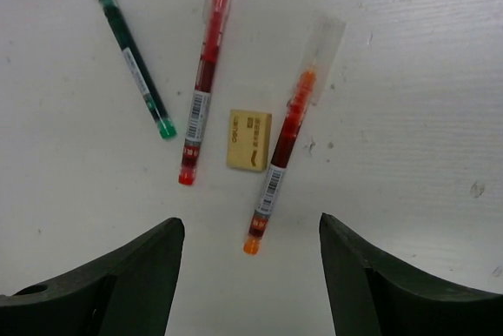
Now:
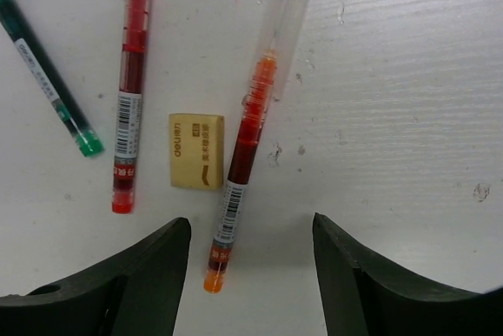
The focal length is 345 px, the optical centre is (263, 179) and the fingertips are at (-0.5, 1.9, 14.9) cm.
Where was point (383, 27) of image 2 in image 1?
[402, 52]
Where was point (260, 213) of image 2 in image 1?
[294, 192]
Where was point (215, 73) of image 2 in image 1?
[268, 80]
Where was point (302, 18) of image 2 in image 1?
[339, 42]
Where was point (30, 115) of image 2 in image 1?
[125, 104]
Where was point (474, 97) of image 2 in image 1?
[474, 111]
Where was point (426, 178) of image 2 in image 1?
[431, 175]
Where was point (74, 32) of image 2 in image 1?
[164, 44]
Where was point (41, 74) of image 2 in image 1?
[138, 74]
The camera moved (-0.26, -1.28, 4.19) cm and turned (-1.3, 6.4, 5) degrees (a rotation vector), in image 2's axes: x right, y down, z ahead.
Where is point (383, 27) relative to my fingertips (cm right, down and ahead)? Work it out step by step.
Match in image 1: (402, 52)
Lens distortion: small
Corrected for the turn = (402, 52) rotated by (1.3, -6.4, -5) degrees = (349, 38)
Disparity in x = 349 - 383 = -34 px
Pixels from centre = 349 - 263 = 86 px
Depth = (focal length * move right - pixels from centre * move ahead) / disparity = (345 * (-0.26) - 86 * 4.19) / (-34) = (-89.7 - 360.34) / (-34) = -450.04 / (-34) = 13.2 cm
Right of the camera = (x - centre x) * depth / focal length = (383 - 263) * 13.2 / 345 = 4.6 cm
Down from the camera = (y - centre y) * depth / focal length = (27 - 179) * 13.2 / 345 = -5.8 cm
Offset = (right, down, depth) - fingertips = (4.6, -5.8, 13.2) - (-0.5, 1.9, 14.9) = (5.1, -7.7, -1.7) cm
Would closing now pinch that exact spot? no
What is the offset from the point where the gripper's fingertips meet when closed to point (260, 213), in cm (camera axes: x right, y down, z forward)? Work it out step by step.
Match in image 1: (294, 192)
Lens distortion: small
Corrected for the turn = (294, 192) rotated by (1.3, -6.4, -5) degrees = (256, 183)
Disparity in y = 183 - 213 = -30 px
Pixels from centre = 183 - 179 = 4 px
Depth = (focal length * move down - pixels from centre * move ahead) / disparity = (345 * (-1.28) - 4 * 4.19) / (-30) = (-441.6 - 16.76) / (-30) = -458.36 / (-30) = 15.3 cm
Right of the camera = (x - centre x) * depth / focal length = (260 - 263) * 15.3 / 345 = -0.1 cm
Down from the camera = (y - centre y) * depth / focal length = (213 - 179) * 15.3 / 345 = 1.5 cm
Offset = (right, down, depth) - fingertips = (-0.1, 1.5, 15.3) - (-0.5, 1.9, 14.9) = (0.4, -0.4, 0.4) cm
Would closing now pinch that exact spot? maybe
